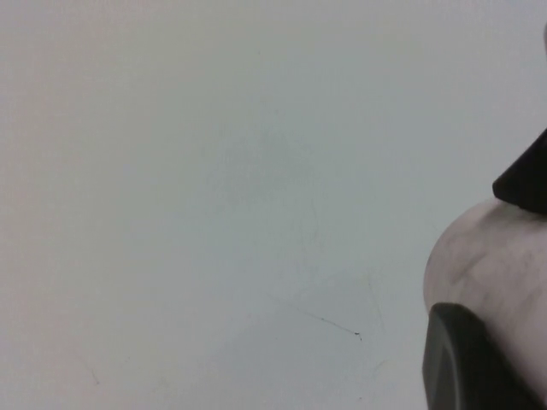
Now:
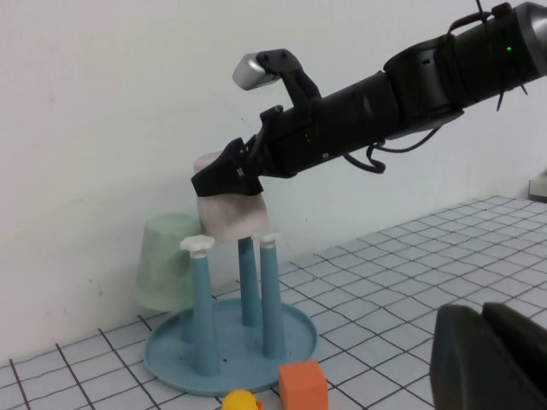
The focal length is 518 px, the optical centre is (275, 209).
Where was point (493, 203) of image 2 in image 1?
out of view
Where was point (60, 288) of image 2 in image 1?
out of view
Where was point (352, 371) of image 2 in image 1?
out of view
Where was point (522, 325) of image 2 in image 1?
on the gripper
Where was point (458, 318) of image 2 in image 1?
on the gripper
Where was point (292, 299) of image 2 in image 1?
out of view
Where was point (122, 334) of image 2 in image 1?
out of view
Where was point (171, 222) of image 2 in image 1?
out of view
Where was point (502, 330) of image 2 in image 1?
on the gripper
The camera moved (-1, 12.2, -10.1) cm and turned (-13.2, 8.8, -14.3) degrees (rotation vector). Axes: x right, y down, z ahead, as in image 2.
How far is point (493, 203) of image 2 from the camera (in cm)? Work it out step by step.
Same point in image 1: out of view, so can't triangulate
Estimated depth ≈ 108.4 cm
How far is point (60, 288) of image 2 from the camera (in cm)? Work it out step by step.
Same point in image 1: out of view, so can't triangulate
Estimated depth ≈ 58.5 cm
